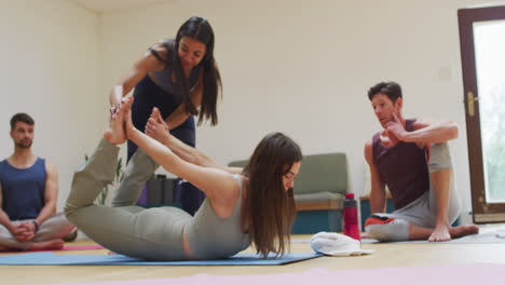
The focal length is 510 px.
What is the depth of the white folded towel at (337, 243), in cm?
203.5
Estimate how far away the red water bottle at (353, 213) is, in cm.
258.4
